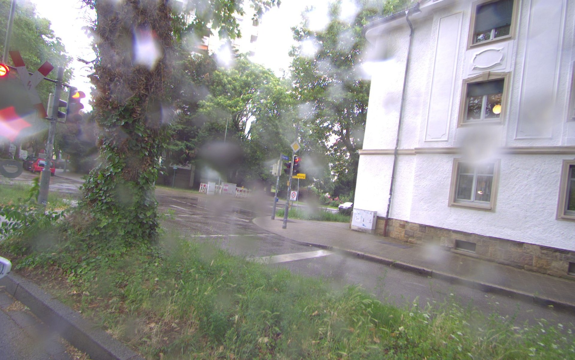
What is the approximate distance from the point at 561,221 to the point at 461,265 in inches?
130

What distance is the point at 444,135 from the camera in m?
11.9

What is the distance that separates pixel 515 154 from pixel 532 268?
3616 mm

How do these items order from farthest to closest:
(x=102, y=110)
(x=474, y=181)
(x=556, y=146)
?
(x=102, y=110), (x=474, y=181), (x=556, y=146)

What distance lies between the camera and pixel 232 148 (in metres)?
34.6

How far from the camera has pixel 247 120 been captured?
37.1m

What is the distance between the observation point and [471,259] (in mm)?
10159

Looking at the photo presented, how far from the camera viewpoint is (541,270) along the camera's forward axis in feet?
30.3

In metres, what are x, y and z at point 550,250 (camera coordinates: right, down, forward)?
(8.08, 1.85, 9.12)

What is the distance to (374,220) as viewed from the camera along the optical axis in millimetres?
13675

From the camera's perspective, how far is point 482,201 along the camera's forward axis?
430 inches

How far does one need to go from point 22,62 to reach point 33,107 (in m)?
0.88

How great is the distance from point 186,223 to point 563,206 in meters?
12.0

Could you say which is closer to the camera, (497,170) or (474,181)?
(497,170)

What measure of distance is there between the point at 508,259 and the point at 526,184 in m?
2.49

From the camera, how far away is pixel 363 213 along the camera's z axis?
1406 cm

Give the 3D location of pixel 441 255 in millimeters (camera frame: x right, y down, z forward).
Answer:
(5294, 2245, 10220)

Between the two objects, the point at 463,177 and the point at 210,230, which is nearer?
the point at 210,230

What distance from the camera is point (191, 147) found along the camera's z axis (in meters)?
32.0

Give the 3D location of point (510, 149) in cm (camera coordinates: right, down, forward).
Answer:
(761, -126, 1014)

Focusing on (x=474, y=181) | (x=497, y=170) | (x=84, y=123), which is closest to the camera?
(x=84, y=123)

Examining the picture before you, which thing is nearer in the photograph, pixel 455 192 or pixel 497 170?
pixel 497 170

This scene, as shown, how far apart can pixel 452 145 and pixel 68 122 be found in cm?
1250
